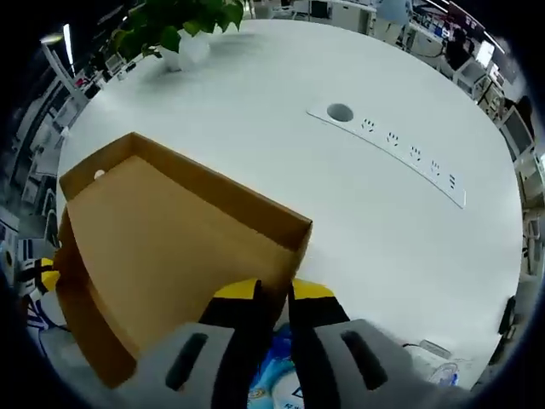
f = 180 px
| depth at the lid near [162, 247] | 14.5 cm |
| sensor-to-socket strip near [392, 141] distance | 20.3 cm |
| measured distance the spot at [324, 183] to the lid near [162, 247] | 18.0 cm |
| the spot at [181, 81] vs the spot at [162, 269] depth delta | 19.0 cm |
| the spot at [394, 249] depth value | 15.6 cm |
| which farther the spot at [197, 110] or the spot at [144, 149] | the spot at [197, 110] |
